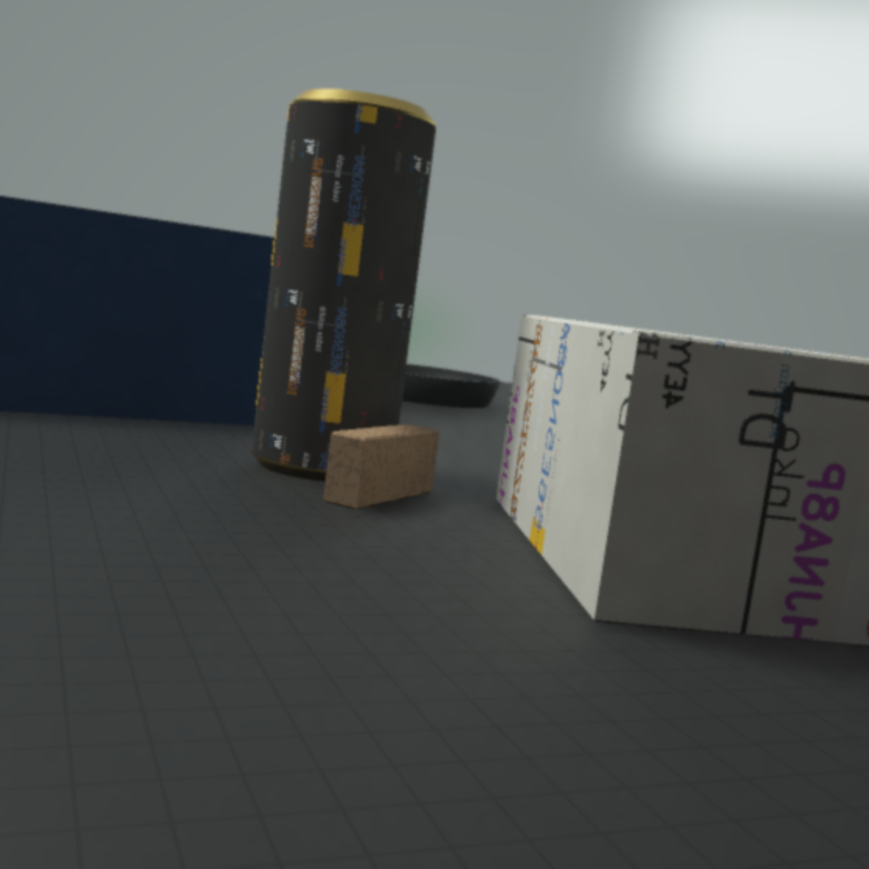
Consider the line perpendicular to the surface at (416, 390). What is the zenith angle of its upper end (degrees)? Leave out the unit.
70
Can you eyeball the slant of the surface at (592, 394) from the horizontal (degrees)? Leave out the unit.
90
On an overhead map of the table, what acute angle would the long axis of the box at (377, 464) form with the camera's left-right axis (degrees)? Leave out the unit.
62
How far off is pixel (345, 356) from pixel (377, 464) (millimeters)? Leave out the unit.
46
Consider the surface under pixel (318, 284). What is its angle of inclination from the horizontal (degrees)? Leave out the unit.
90
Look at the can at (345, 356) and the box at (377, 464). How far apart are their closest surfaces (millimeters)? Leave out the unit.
6
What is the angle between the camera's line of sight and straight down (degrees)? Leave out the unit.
83
